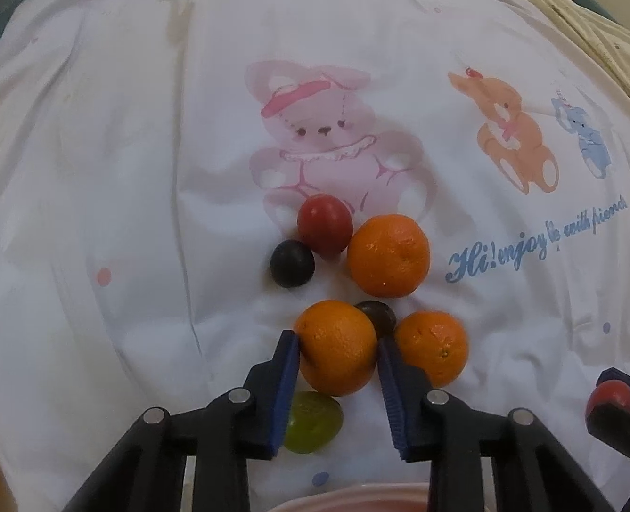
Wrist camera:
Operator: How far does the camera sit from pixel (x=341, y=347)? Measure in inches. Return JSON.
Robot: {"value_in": 4.4}
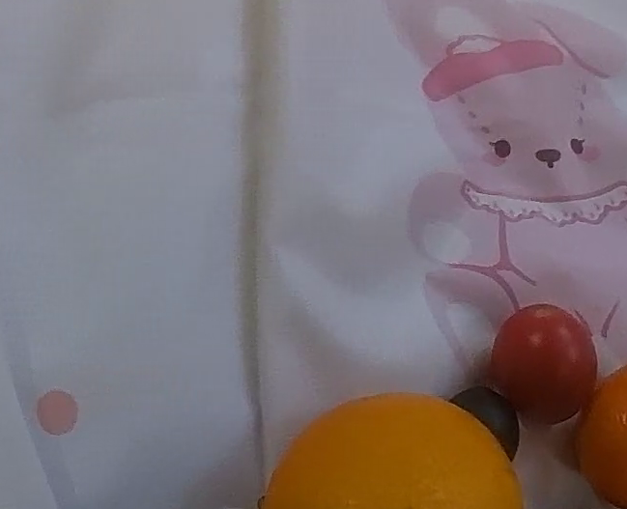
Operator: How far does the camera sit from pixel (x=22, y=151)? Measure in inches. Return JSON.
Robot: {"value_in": 5.7}
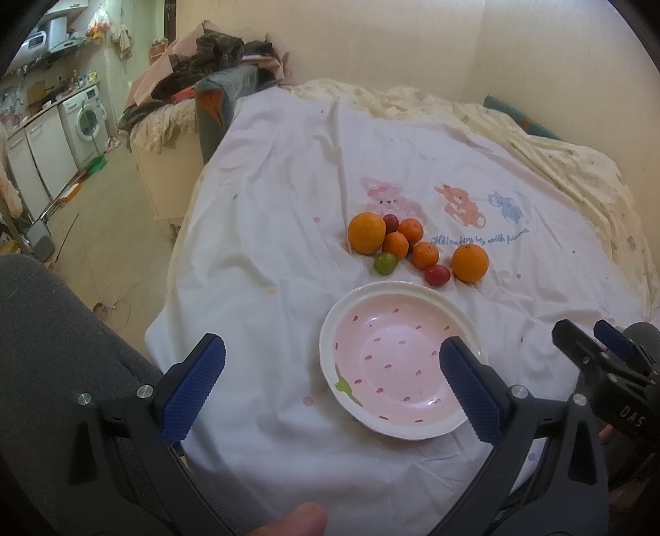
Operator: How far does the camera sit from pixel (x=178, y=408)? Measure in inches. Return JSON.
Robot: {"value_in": 2.5}
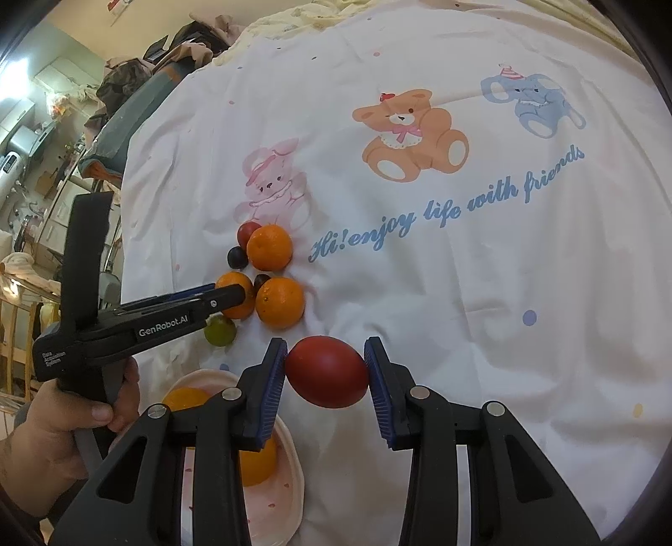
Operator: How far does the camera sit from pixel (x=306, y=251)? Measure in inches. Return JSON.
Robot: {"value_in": 9.1}
